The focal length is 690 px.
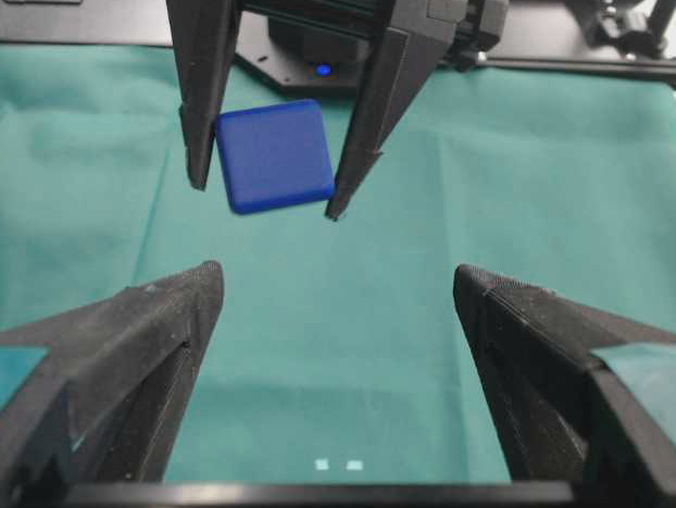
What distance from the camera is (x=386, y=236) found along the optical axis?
0.546 m

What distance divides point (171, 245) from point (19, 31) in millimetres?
341

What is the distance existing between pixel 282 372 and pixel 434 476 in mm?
120

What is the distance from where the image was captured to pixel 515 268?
0.533 m

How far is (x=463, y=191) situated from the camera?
57.9 centimetres

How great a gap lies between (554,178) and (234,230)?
10.84 inches

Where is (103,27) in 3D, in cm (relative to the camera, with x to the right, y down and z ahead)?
(-24.2, -23.4, 70.8)

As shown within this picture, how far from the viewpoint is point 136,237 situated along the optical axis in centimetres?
53.6

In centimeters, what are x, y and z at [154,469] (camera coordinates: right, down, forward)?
(-3.3, 3.9, 12.5)

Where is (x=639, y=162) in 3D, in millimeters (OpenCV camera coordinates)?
(265, -80, 610)

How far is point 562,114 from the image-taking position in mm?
641

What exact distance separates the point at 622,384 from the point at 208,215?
483 millimetres

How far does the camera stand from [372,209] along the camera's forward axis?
56.3cm

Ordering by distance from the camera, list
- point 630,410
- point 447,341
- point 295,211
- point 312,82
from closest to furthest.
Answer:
point 630,410 < point 447,341 < point 295,211 < point 312,82

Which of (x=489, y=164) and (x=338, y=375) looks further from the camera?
(x=489, y=164)

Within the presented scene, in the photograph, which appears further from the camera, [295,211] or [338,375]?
[295,211]

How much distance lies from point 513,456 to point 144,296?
7.6cm

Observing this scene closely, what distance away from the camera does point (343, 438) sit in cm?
44.2

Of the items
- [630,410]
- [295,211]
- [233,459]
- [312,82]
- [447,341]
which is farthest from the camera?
[312,82]

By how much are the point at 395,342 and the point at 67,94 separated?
1.257ft

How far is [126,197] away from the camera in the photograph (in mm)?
561

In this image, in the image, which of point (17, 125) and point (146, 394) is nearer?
point (146, 394)

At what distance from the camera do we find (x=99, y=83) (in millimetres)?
638
